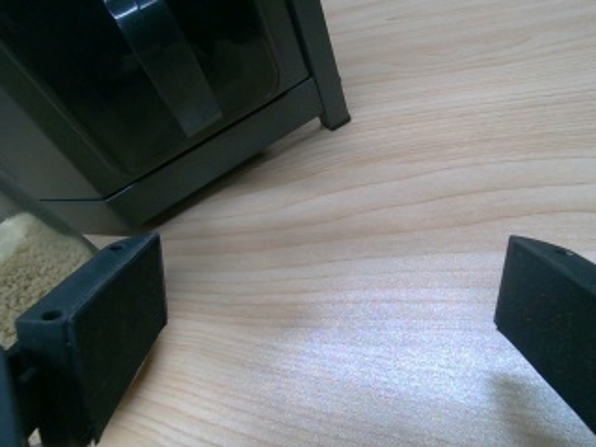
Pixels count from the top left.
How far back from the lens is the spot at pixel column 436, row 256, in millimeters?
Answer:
Around 166 millimeters.
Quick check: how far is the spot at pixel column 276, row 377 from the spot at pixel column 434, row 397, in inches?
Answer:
Around 2.2 inches.
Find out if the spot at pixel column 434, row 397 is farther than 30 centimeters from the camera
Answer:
Nope.
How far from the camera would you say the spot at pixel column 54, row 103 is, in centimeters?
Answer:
Around 16.8 centimeters.
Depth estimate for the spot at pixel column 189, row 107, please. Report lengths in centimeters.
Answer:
Around 16.9 centimeters.
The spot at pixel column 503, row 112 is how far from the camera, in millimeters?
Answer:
Around 215 millimeters.
